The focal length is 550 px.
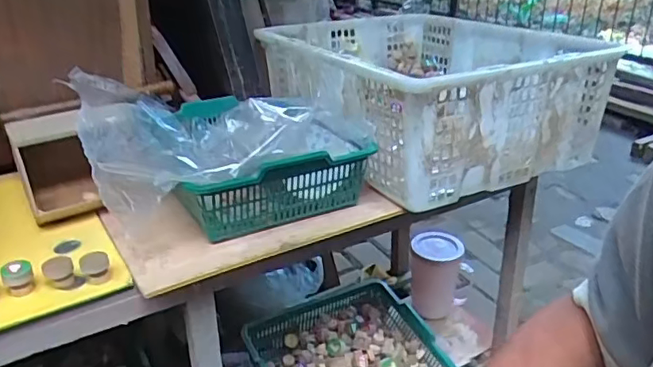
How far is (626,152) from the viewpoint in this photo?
7.871 ft

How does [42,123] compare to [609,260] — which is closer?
[609,260]

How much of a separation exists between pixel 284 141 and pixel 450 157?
0.666 feet

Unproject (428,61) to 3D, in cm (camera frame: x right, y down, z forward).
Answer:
(20.1, -24.0, 107.8)

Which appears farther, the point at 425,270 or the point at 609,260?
the point at 425,270

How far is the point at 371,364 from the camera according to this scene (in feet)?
2.900

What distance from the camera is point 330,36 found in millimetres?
978

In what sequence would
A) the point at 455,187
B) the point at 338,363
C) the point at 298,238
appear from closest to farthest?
the point at 298,238
the point at 455,187
the point at 338,363

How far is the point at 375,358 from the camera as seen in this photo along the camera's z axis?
897 mm

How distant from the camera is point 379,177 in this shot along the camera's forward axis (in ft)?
2.296

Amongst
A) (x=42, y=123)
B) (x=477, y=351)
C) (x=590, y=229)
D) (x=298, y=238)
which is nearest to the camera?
(x=298, y=238)

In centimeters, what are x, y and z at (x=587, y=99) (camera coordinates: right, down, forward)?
(34.0, -10.9, 71.3)

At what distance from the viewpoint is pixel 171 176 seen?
54.1cm

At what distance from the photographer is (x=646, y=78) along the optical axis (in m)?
2.397

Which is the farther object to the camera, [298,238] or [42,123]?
[42,123]

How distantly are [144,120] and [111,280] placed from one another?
0.260 m

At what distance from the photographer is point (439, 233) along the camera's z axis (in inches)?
43.44

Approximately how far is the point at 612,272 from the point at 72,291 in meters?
0.467

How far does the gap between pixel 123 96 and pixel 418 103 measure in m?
0.422

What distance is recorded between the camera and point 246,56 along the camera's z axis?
3.011 ft

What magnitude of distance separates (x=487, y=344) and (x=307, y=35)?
0.673m

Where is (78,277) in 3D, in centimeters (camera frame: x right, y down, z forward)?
(-24.4, 9.3, 53.9)

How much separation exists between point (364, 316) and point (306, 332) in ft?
0.398
